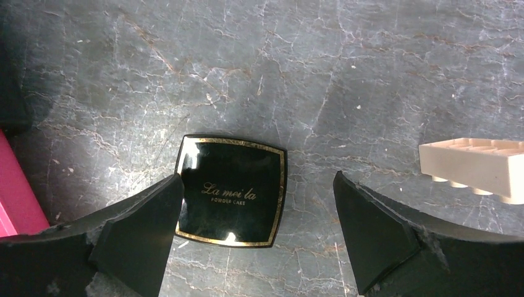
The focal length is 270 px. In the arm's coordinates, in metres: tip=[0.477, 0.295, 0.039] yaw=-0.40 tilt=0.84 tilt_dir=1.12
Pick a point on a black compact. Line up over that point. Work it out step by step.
Black compact: pixel (232, 169)
Going straight down, the gripper lands at: (257, 177)
Error right in the image ≈ -0.015 m
Error up in the image ≈ 0.005 m
Image right, in the arm's axes = (cos(yaw), sin(yaw)) = (cos(-0.40), sin(-0.40)) = (0.921, -0.389)
Image up, in the arm's axes = (-sin(yaw), cos(yaw)) = (0.389, 0.921)
Move = error right × image right + error up × image up = -0.015 × (0.921, -0.389) + 0.005 × (0.389, 0.921) = (-0.012, 0.010) m
Goal = tip + move = (0.477, 0.295) + (-0.012, 0.010) = (0.465, 0.305) m
Length of the move = √((-0.012)² + 0.010²) = 0.016 m
Lined up already (within 0.02 m)? 0.016 < 0.02, so yes
